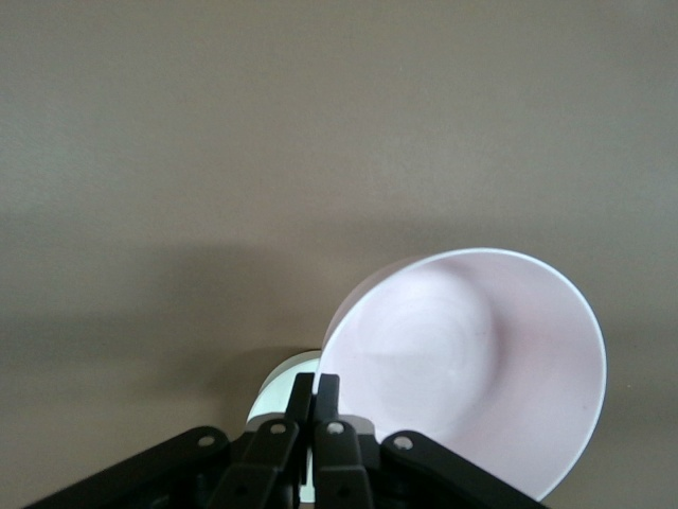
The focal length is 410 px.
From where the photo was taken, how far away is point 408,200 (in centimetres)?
34.6

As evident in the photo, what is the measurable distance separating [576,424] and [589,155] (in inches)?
11.99

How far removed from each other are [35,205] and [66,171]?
0.101ft

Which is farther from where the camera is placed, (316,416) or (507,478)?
(507,478)

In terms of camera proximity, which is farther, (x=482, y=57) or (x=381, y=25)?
(x=482, y=57)

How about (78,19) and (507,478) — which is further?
(78,19)

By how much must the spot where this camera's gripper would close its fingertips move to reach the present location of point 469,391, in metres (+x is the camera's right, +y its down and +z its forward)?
(0.075, 0.005, 0.044)

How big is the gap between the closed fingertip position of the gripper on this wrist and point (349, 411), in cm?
3.6

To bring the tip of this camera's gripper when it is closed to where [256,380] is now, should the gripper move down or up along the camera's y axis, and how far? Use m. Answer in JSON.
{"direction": "down", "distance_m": 0.036}

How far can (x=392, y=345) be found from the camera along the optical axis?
0.668ft

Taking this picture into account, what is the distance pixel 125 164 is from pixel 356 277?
7.56 inches

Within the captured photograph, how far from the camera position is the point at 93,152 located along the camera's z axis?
28.2 cm

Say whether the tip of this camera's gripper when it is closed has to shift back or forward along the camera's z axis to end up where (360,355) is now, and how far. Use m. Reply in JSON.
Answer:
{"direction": "forward", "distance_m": 0.037}

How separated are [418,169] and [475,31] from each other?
0.404 ft

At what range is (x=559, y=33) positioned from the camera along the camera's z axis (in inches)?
14.11

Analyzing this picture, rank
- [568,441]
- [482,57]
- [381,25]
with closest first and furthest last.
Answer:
[568,441] < [381,25] < [482,57]

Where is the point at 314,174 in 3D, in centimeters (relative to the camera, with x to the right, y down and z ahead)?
(-2.2, -6.6, 32.3)

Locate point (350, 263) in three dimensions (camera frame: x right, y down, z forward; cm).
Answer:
(0.6, 0.4, 34.0)

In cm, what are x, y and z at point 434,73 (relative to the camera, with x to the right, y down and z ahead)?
(7.6, -15.2, 33.6)

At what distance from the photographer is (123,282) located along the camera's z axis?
298mm

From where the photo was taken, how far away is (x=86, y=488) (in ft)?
0.300

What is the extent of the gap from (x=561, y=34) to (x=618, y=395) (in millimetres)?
360

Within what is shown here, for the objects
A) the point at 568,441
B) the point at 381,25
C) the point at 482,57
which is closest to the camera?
the point at 568,441

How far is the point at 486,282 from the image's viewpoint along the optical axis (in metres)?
0.193

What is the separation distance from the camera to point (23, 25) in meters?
0.262

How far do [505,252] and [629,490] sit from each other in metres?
0.458

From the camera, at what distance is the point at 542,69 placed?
359mm
